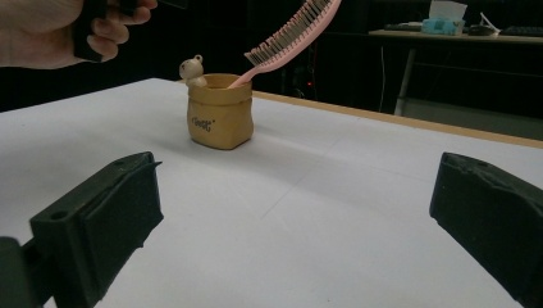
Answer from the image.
distance camera to the pink vented hairbrush at column 295, row 31: 29 cm
the small tan cup at column 219, row 118 observed depth: 32 cm
distance the pink vented hairbrush at column 295, row 31 to the small tan cup at column 219, row 118: 13 cm
